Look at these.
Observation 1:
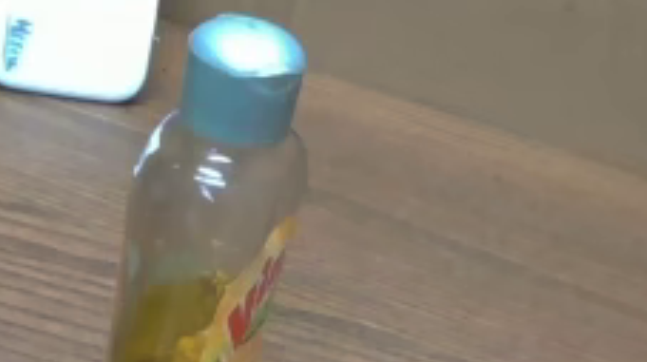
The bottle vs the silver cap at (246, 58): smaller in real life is the silver cap.
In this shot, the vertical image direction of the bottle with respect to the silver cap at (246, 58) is down.
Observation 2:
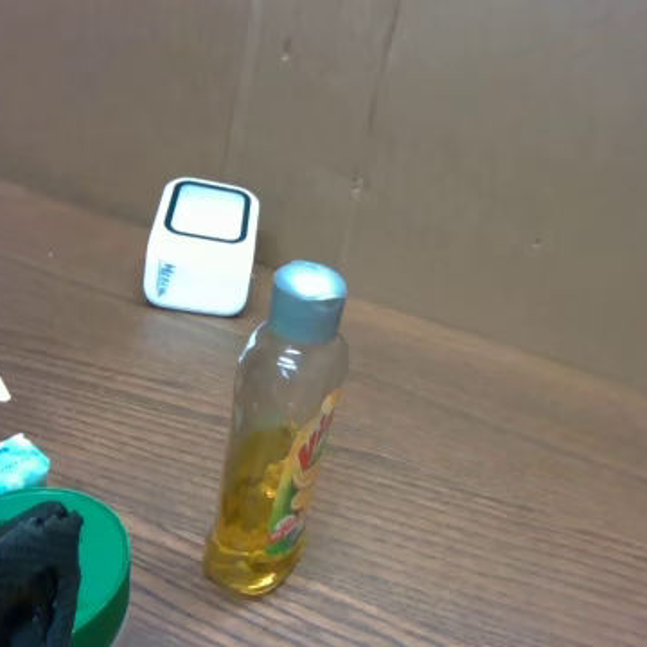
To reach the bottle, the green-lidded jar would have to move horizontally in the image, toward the right.
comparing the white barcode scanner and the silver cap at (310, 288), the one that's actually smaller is the silver cap.
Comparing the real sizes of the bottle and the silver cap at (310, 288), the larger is the bottle.
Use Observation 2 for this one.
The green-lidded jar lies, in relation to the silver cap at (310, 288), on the left side of it in the image.
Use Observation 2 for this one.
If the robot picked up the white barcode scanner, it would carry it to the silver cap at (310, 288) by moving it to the right in the frame.
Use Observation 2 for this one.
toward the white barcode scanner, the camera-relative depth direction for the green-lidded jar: farther
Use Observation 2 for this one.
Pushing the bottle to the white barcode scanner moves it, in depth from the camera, farther
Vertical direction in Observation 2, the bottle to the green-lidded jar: down.
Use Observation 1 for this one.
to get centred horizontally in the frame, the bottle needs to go right.
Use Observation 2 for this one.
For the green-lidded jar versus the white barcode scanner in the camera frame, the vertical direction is down.
